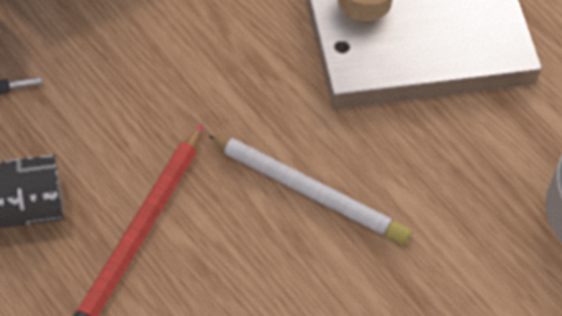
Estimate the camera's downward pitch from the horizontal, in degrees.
57
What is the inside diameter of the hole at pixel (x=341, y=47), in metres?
0.009
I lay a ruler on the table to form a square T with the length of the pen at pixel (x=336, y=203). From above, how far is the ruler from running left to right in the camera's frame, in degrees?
64
